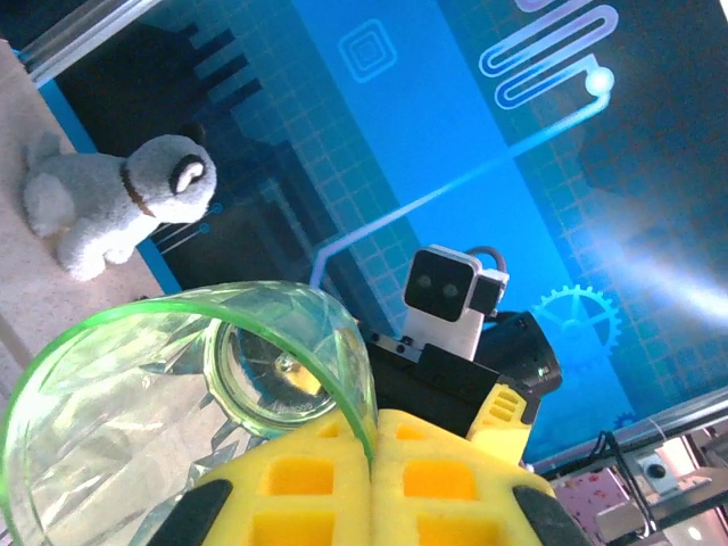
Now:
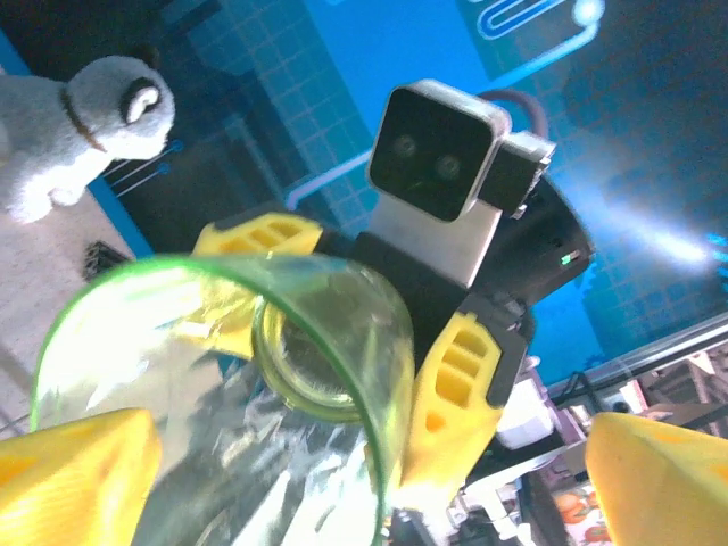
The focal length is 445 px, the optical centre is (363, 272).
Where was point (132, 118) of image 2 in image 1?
[180, 189]
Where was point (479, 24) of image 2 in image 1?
[496, 96]
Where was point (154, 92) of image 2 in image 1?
[199, 166]
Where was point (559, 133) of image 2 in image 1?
[576, 194]
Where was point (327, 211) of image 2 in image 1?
[354, 268]
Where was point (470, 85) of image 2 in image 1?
[489, 151]
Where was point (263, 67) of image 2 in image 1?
[297, 138]
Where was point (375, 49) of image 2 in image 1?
[400, 120]
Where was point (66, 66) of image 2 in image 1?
[127, 145]
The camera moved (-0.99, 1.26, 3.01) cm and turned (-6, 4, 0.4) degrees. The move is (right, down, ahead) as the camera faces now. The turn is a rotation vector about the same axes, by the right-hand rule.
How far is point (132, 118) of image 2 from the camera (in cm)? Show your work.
Match in image 1: (180, 189)
Lens distortion: small
Corrected for the turn = (180, 189) rotated by (6, -4, -0.4) degrees = (136, 138)
Parallax in y = 138 - 118 = 20 px
Pixels from centre = 138 - 272 = -134 px
Depth = (focal length * move down - pixels from centre * move ahead) / parallax = (445 * 1.26 - (-134) * 3.01) / 20 = (560.7 - (-403.34)) / 20 = 964.04 / 20 = 48.2 cm
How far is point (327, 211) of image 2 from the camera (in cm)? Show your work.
Match in image 1: (354, 268)
Lens distortion: small
Corrected for the turn = (354, 268) rotated by (6, -4, -0.4) degrees = (322, 221)
Parallax in y = 221 - 211 = 10 px
Pixels from centre = 221 - 272 = -51 px
Depth = (focal length * move down - pixels from centre * move ahead) / parallax = (445 * 1.26 - (-51) * 3.01) / 10 = (560.7 - (-153.51)) / 10 = 714.21 / 10 = 71.4 cm
